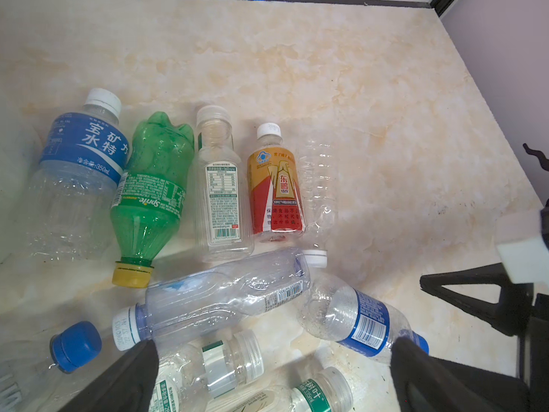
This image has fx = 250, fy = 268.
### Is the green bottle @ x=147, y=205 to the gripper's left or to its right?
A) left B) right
A

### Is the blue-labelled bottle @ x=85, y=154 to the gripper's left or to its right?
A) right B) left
B

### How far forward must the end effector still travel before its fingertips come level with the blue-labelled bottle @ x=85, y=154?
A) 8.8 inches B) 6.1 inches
B

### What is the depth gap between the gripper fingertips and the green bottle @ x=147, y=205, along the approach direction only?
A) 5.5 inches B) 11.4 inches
A

